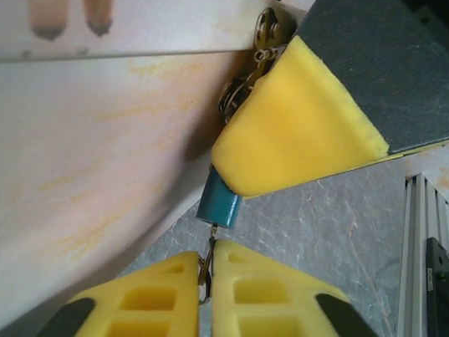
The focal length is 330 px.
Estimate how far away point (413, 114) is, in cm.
7.8
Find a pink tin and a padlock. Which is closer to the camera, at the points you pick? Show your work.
Pink tin: at (63, 170), depth ≈ 5.1 cm
Padlock: at (219, 200), depth ≈ 9.1 cm
Compare the depths: 5.1 < 9.1
Closer: pink tin
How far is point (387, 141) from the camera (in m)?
0.076
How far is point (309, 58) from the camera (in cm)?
8.0
